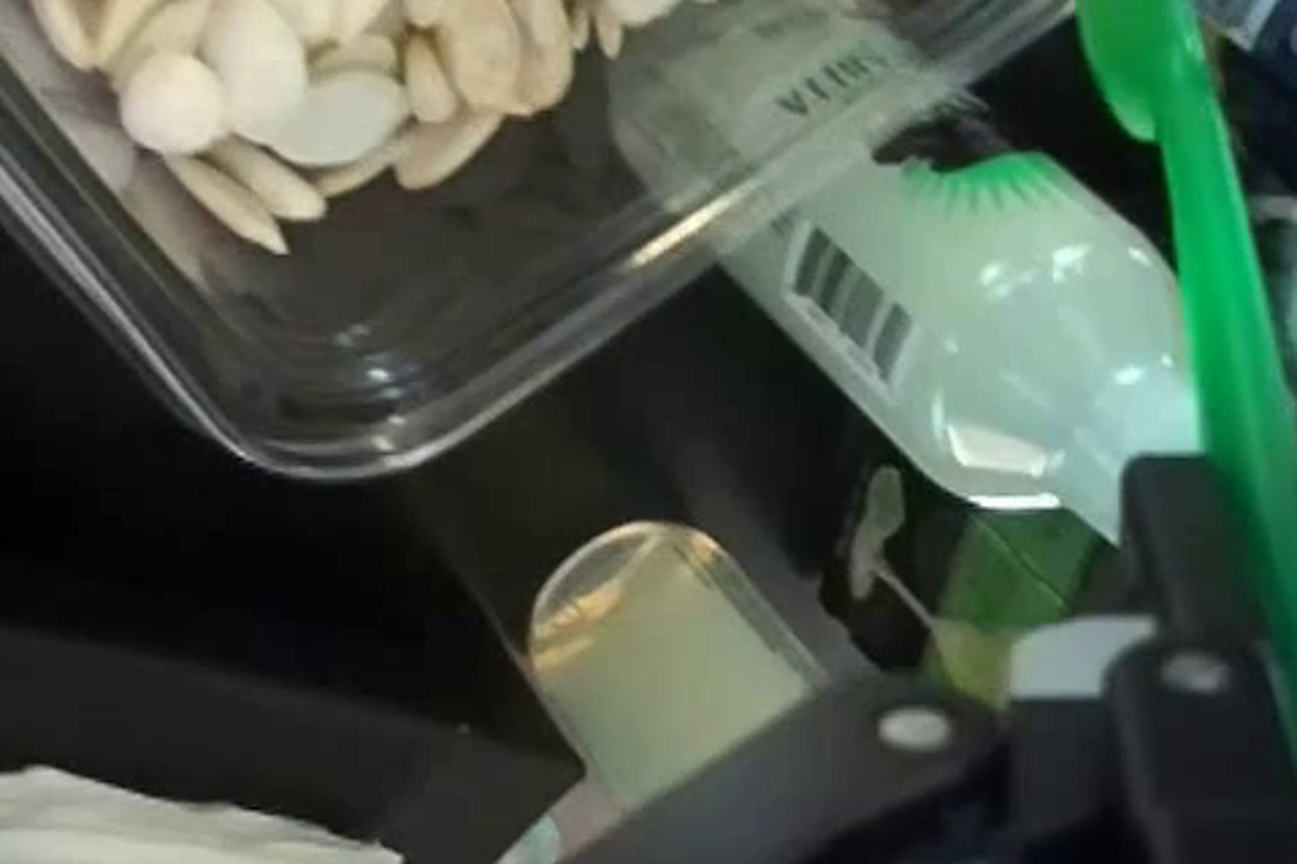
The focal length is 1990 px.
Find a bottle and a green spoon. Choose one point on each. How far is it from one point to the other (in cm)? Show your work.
Bottle: at (957, 277), depth ≈ 28.2 cm
Green spoon: at (1244, 453), depth ≈ 16.4 cm
Offset in the image plane ≈ 2.8 cm
Depth offset = 28.2 − 16.4 = 11.8 cm
Distance = √(offset in the image plane² + depth offset²) = √(2.8² + 11.8²) = 12.1 cm
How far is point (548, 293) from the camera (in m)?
0.279
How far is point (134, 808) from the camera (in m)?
0.309
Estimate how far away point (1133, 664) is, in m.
0.129
